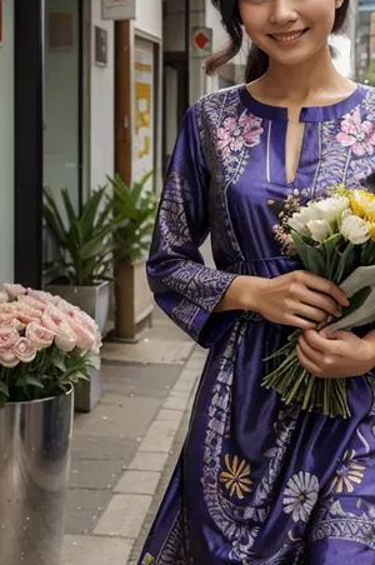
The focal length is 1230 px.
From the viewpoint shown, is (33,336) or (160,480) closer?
(33,336)

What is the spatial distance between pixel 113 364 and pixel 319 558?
6710 millimetres

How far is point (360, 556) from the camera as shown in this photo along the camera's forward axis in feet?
6.98

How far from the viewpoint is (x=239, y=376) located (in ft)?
7.67

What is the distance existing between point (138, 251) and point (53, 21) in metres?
1.78

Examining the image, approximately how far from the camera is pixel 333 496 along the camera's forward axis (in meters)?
2.19

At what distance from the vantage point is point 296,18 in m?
2.37

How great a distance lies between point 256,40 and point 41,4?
517 centimetres

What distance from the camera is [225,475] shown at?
90.7 inches

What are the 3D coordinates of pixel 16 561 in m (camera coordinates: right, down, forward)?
(-0.54, 0.89, 3.96)

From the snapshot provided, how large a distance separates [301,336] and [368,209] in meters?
0.26

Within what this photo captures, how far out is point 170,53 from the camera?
21312mm

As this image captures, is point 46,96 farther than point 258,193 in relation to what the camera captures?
Yes

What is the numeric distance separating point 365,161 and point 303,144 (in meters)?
0.13

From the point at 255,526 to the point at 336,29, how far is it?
1.06 m

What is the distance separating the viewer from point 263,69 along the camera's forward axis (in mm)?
2597

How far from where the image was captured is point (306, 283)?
215 centimetres

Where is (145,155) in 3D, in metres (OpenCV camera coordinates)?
(-0.42, -1.26, 12.23)

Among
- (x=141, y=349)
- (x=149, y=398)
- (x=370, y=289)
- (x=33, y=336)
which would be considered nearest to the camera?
(x=370, y=289)

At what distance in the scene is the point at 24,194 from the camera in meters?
7.48

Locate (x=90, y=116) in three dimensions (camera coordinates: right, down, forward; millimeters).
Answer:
(-720, -1232, 9161)

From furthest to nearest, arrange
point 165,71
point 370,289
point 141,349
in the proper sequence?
point 165,71 → point 141,349 → point 370,289

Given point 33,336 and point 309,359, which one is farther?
point 33,336
